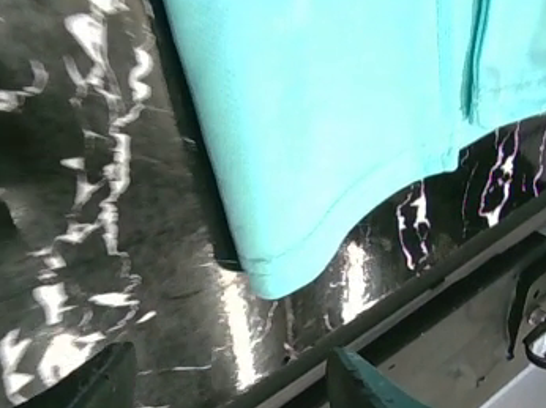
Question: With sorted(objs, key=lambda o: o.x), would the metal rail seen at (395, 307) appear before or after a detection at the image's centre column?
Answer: after

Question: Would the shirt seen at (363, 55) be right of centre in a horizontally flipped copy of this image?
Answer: no

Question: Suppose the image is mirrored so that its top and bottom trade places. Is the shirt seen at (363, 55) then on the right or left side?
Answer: right

